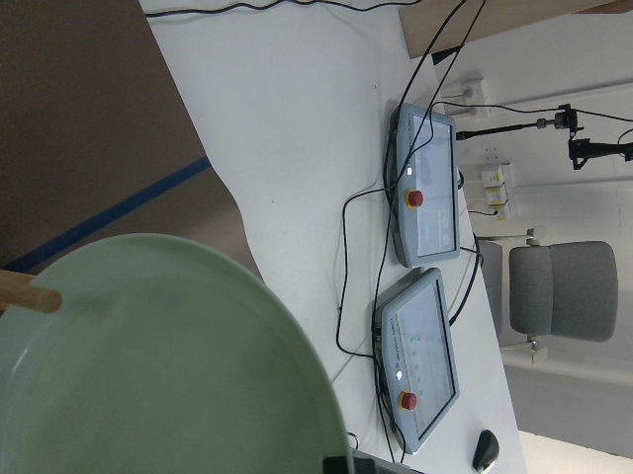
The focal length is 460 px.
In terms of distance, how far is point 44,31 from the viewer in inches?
12.27

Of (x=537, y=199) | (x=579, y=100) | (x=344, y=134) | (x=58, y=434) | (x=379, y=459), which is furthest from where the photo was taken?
(x=537, y=199)

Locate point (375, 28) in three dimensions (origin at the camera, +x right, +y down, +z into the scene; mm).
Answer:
(103, -375, 813)

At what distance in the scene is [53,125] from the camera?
1.039 ft

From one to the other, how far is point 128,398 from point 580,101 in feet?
7.583

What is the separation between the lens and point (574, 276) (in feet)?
6.807

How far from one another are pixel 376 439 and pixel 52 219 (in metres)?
0.677

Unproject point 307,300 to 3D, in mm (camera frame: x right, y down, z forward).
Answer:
(-14, 90, 675)

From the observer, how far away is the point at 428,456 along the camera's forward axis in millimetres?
959

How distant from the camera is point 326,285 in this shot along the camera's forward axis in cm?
70.7

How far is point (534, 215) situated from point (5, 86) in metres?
2.489

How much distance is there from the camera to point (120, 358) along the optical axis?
0.209m

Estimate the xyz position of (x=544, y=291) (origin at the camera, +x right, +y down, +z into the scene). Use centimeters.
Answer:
(104.5, 24.0, 211.3)

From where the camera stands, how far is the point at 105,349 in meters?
0.211

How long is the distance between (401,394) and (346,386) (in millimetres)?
122

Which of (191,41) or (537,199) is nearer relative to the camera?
(191,41)

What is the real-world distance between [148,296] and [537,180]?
7.888 ft

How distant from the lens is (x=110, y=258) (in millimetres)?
208

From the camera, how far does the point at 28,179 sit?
1.001ft

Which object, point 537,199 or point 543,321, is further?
point 537,199

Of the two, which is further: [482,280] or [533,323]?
[533,323]

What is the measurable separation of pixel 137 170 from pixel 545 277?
2126 mm

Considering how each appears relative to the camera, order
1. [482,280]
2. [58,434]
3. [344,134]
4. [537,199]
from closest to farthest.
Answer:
1. [58,434]
2. [344,134]
3. [482,280]
4. [537,199]
